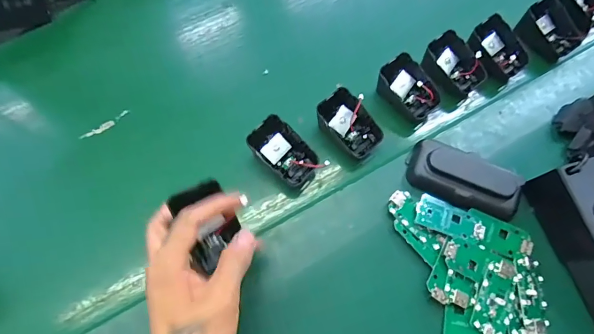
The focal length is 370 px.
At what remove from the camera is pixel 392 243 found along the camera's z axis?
1.161 feet

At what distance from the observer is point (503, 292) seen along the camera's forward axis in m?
0.33

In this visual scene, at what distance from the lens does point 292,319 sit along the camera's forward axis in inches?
13.29

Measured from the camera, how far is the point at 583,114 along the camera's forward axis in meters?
0.39

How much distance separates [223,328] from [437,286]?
0.19 m

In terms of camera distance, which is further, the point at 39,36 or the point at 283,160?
the point at 39,36

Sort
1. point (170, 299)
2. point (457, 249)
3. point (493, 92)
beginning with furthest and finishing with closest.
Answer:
point (493, 92)
point (457, 249)
point (170, 299)

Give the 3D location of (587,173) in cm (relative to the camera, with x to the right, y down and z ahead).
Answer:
(24.9, 0.5, 32.2)

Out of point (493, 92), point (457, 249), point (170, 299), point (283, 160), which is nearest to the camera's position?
point (170, 299)

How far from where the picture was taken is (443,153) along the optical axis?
14.44 inches

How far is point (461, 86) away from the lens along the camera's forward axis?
0.42 m

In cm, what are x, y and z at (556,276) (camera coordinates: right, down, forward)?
(24.2, 10.2, 35.0)

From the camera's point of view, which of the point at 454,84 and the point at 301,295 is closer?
the point at 301,295

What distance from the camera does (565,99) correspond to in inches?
16.33

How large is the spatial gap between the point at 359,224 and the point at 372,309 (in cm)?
7.7

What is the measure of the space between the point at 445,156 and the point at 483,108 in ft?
0.32

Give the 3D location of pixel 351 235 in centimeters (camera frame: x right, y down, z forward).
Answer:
(5.3, 6.6, 36.0)

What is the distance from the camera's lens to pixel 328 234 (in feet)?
1.18

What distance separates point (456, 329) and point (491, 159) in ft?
0.56

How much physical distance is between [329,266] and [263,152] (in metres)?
0.13

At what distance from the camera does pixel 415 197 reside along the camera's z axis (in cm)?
36.7

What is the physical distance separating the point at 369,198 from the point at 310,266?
8.6cm

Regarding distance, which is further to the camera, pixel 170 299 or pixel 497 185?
pixel 497 185
